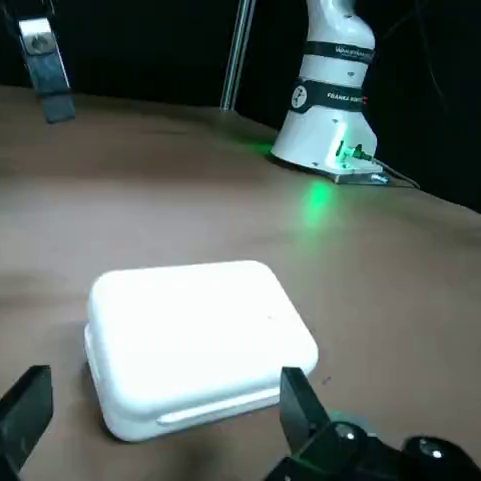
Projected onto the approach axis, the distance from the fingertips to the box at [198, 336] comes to 25 mm.
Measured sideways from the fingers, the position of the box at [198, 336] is 12 mm to the right.
